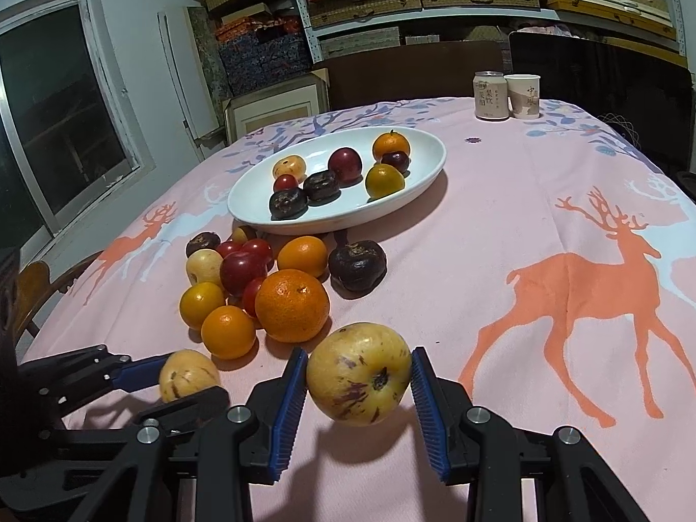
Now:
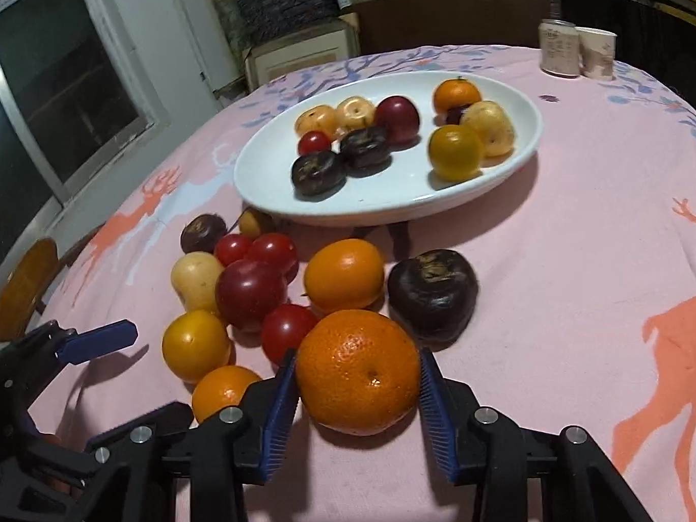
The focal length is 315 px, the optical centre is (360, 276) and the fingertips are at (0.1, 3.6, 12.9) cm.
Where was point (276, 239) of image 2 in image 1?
[259, 243]
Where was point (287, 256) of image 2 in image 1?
[266, 252]
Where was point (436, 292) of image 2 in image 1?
[355, 260]
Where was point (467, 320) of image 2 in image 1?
[378, 279]
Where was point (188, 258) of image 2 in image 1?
[200, 252]
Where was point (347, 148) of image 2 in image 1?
[308, 185]
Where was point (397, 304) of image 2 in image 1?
[333, 271]
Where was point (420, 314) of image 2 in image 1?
[345, 273]
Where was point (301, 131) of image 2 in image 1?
[277, 174]
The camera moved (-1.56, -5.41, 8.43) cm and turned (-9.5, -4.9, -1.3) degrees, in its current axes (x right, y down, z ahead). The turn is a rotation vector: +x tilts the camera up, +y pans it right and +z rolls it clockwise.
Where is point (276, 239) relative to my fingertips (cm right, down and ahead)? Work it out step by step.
In image 1: (259, 243)
Lens distortion: small
Corrected for the turn = (259, 243) rotated by (9.5, 4.9, 1.3) degrees = (287, 188)
Parallax in y = 188 − 239 = -51 px
Pixels from centre = 188 − 276 = -88 px
Depth = (focal length × move down − pixels from centre × move ahead) / parallax = (315 × (-5.41) − (-88) × 8.43) / (-51) = (-1704.15 − (-741.84)) / (-51) = -962.31 / (-51) = 18.9 cm
Right of the camera = (x − centre x) × depth / focal length = (276 − 360) × 18.9 / 315 = -5.0 cm
Down from the camera = (y − centre y) × depth / focal length = (239 − 276) × 18.9 / 315 = -2.2 cm
From the fingertips = (right, down, depth) − fingertips = (-5.0, -2.2, 18.9) − (0.1, 3.6, 12.9) = (-5.1, -5.8, 6.0) cm
Between the fingers? no
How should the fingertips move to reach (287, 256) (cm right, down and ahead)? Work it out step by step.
In image 1: (266, 252)
Lens distortion: small
Corrected for the turn = (266, 252) rotated by (9.5, 4.9, 1.3) degrees = (294, 198)
Parallax in y = 198 − 256 = -58 px
Pixels from centre = 198 − 276 = -78 px
Depth = (focal length × move down − pixels from centre × move ahead) / parallax = (315 × (-5.41) − (-78) × 8.43) / (-58) = (-1704.15 − (-657.54)) / (-58) = -1046.61 / (-58) = 18.0 cm
Right of the camera ≈ -4.3 cm
Down from the camera ≈ -1.2 cm
From the fingertips = (right, down, depth) − fingertips = (-4.3, -1.2, 18.0) − (0.1, 3.6, 12.9) = (-4.4, -4.8, 5.1) cm
Between the fingers? no
